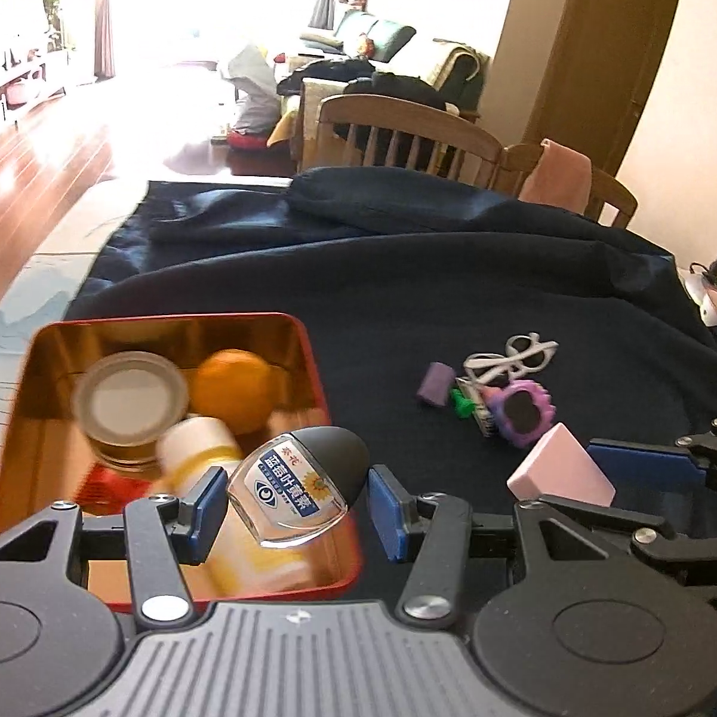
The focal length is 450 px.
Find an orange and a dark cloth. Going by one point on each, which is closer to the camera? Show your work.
Orange: at (234, 385), depth ≈ 26.1 cm
Dark cloth: at (347, 70), depth ≈ 188.3 cm
Comparison: 26.1 < 188.3
Closer to the camera: orange
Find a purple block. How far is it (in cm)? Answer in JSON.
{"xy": [439, 377], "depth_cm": 34.4}
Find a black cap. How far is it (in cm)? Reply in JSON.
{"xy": [337, 450], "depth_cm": 15.7}
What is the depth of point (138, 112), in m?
2.847
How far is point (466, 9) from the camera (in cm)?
163.1
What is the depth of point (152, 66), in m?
3.327
